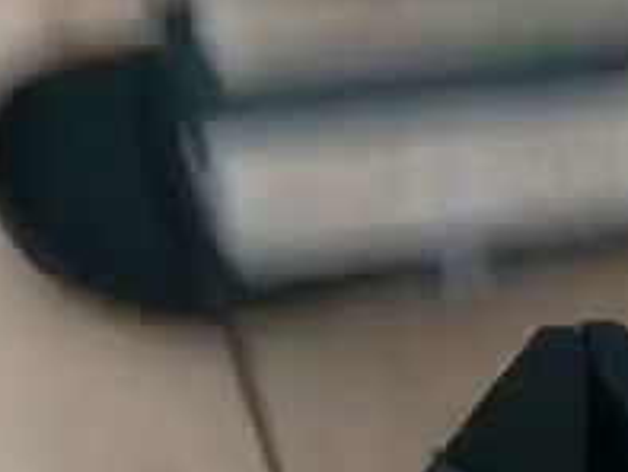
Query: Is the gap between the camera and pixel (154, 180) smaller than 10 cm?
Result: No
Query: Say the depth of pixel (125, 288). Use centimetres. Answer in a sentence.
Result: Pixel (125, 288) has a depth from the camera of 28.8 cm.
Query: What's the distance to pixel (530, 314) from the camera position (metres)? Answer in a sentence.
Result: From where the picture was taken, pixel (530, 314) is about 0.294 m away.
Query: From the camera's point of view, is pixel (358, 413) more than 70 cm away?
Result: No
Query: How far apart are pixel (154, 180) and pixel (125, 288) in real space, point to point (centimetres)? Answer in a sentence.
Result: Pixel (154, 180) and pixel (125, 288) sit about 3.0 cm from each other.
